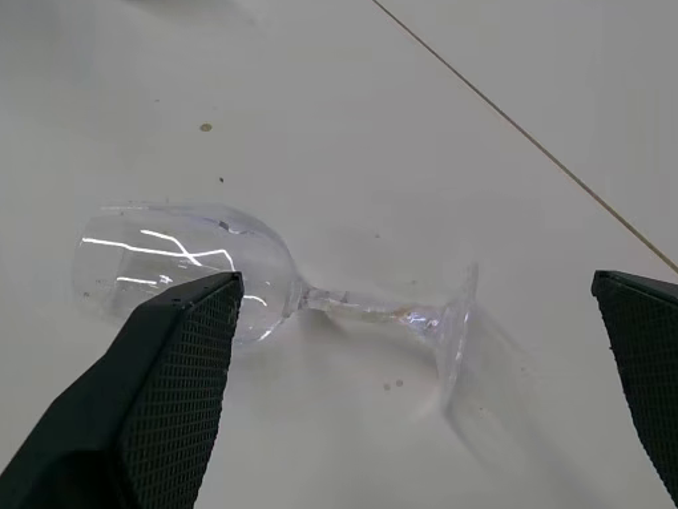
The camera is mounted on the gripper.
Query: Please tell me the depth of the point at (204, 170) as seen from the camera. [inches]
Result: 12.5 inches
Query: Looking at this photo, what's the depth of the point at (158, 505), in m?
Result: 0.067 metres
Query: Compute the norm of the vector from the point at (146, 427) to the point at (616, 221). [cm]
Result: 29.3 centimetres
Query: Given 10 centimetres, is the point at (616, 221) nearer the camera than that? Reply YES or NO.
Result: NO
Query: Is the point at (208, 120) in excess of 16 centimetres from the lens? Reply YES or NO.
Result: YES
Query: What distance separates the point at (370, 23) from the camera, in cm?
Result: 40.5 centimetres
